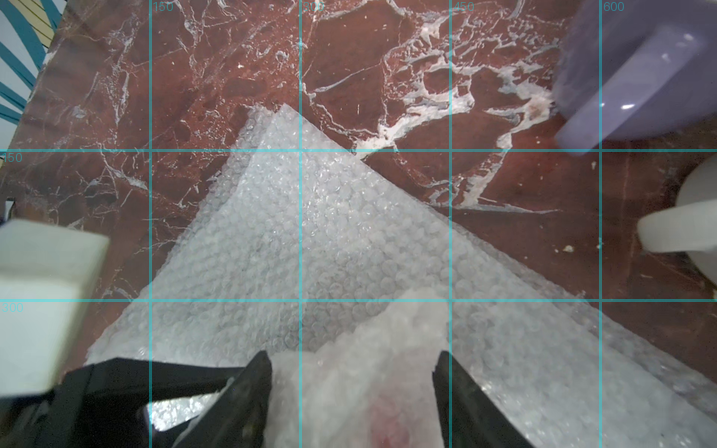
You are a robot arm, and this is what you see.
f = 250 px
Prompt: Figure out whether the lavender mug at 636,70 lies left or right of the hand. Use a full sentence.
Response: To reach the lavender mug at 636,70, the hand has to go right.

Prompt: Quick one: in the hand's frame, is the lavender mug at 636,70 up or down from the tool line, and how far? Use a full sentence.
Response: The vertical component of the lavender mug at 636,70's offset from the gripper axis, in the wrist image, is 9.3 cm up.

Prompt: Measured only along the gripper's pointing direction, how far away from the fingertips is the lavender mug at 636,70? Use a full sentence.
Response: The remaining forward travel before the fingers are even with the lavender mug at 636,70 is 4.6 cm.

